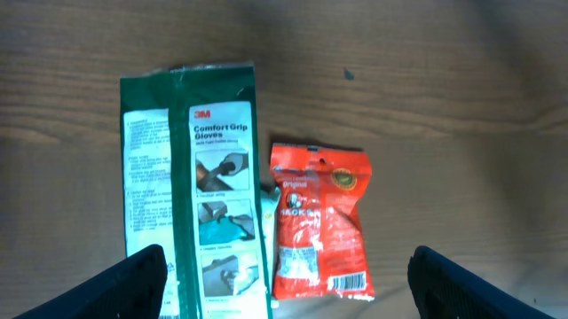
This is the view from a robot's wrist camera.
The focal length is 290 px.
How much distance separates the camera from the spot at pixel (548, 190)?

40.0 centimetres

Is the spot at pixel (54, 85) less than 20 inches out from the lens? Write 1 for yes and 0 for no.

1

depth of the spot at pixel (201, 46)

31.8 centimetres

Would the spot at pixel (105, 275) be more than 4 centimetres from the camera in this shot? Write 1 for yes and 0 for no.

1

